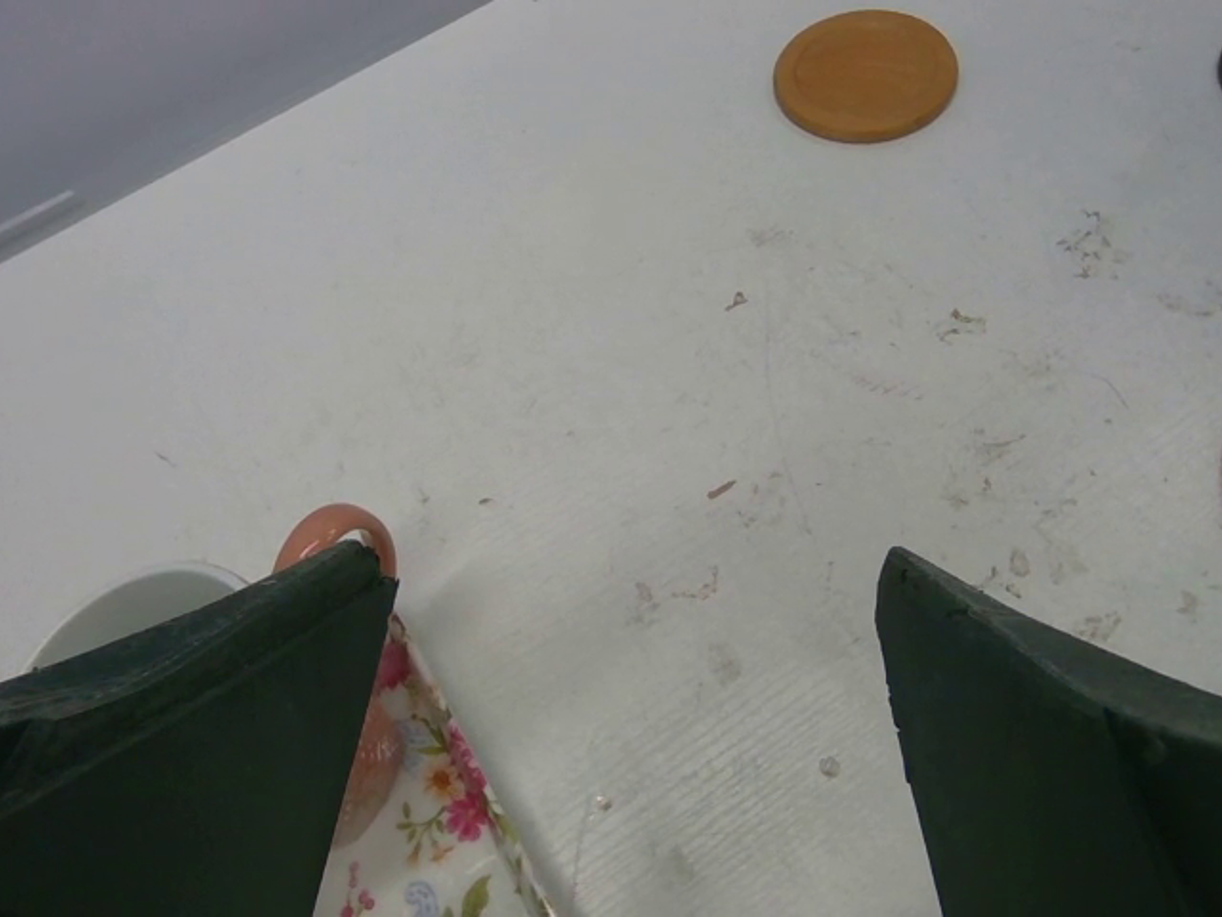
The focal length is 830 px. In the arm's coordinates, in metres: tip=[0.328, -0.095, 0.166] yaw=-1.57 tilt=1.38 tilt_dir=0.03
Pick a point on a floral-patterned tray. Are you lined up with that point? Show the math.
Floral-patterned tray: pixel (434, 858)
Spot straight below the gripper: (707, 731)
Offset right in the picture ≈ -0.094 m
Offset up in the picture ≈ -0.041 m
Picture right, in the arm's axes = (cos(yaw), sin(yaw)) = (cos(-1.57), sin(-1.57)) = (0.001, -1.000)
Picture up, in the arm's axes = (-sin(yaw), cos(yaw)) = (1.000, 0.001)
Move = offset right × picture right + offset up × picture up = -0.094 × (0.001, -1.000) + (-0.041) × (1.000, 0.001) = (-0.041, 0.094) m
Goal = tip + move = (0.328, -0.095) + (-0.041, 0.094) = (0.287, -0.001) m
Distance to move = √((-0.041)² + 0.094²) = 0.103 m
Lined up (within 0.02 m)? 0.103 ≥ 0.02, so no
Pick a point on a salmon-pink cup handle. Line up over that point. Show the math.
Salmon-pink cup handle: pixel (333, 520)
Spot straight below the gripper: (707, 731)
Offset right in the picture ≈ -0.109 m
Offset up in the picture ≈ 0.050 m
Picture right, in the arm's axes = (cos(yaw), sin(yaw)) = (cos(-1.57), sin(-1.57)) = (0.001, -1.000)
Picture up, in the arm's axes = (-sin(yaw), cos(yaw)) = (1.000, 0.001)
Move = offset right × picture right + offset up × picture up = -0.109 × (0.001, -1.000) + 0.050 × (1.000, 0.001) = (0.050, 0.109) m
Goal = tip + move = (0.328, -0.095) + (0.050, 0.109) = (0.378, 0.014) m
Distance to move = √(0.050² + 0.109²) = 0.120 m
Lined up to begin with (within 0.02 m)? 0.120 ≥ 0.02, so no
